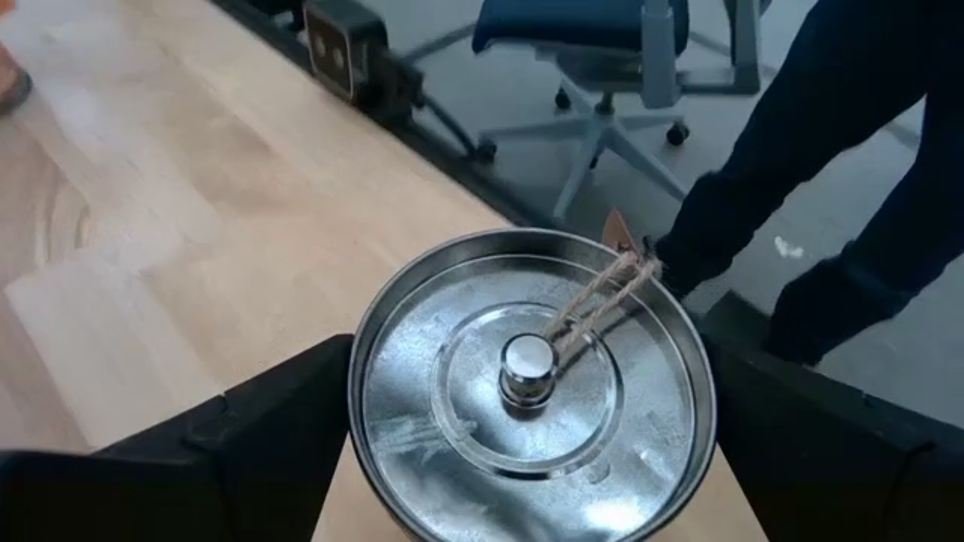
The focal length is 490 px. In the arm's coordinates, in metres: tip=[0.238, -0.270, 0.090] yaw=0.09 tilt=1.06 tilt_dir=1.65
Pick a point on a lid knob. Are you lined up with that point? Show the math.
Lid knob: pixel (527, 366)
Going straight down, the gripper lands at: (531, 361)
Gap right in the image ≈ -0.002 m
Gap up in the image ≈ -0.007 m
Image right, in the arm's axes = (cos(yaw), sin(yaw)) = (cos(0.09), sin(0.09)) = (0.996, 0.090)
Image up, in the arm's axes = (-sin(yaw), cos(yaw)) = (-0.090, 0.996)
Move = gap right * image right + gap up * image up = -0.002 * (0.996, 0.090) + (-0.007) * (-0.090, 0.996) = (-0.001, -0.007) m
Goal = tip + move = (0.238, -0.270) + (-0.001, -0.007) = (0.237, -0.277) m
Distance to move = sqrt((-0.001)^2 + (-0.007)^2) = 0.007 m
Lined up (within 0.02 m)? 0.007 < 0.02, so yes
